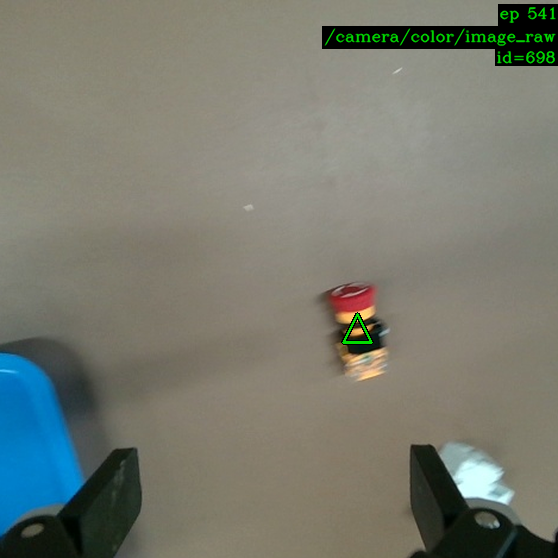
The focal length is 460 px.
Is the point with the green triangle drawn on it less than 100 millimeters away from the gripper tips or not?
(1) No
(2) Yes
(1) No

